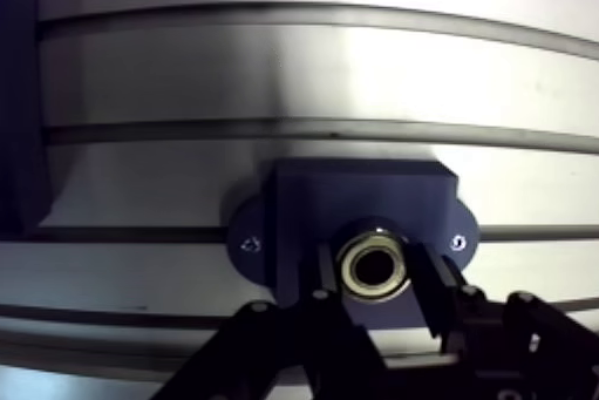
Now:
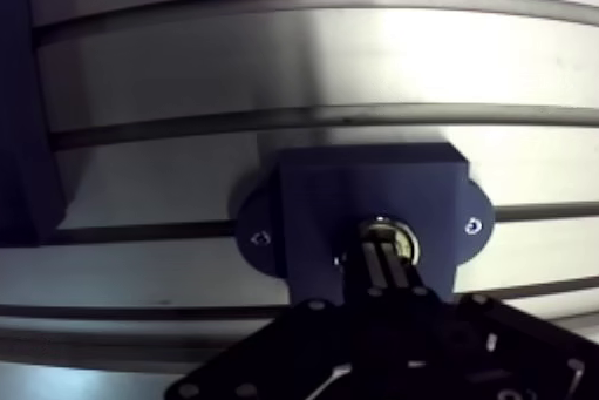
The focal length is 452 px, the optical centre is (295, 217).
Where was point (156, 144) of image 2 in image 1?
[147, 146]
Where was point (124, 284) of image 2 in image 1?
[103, 287]
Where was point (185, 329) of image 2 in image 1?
[161, 337]
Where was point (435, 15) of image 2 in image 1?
[424, 38]
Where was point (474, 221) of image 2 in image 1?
[459, 237]
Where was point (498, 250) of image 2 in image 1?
[481, 269]
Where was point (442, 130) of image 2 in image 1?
[428, 149]
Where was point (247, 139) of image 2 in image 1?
[242, 146]
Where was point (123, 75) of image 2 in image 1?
[122, 75]
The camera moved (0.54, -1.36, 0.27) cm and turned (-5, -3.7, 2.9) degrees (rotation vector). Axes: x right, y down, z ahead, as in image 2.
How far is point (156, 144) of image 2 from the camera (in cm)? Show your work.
Same point in image 1: (147, 146)
Lens distortion: too large to triangulate
Depth ≈ 18.8 cm
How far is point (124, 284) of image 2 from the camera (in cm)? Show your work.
Same point in image 1: (103, 287)
Lens distortion: too large to triangulate
Depth ≈ 22.2 cm
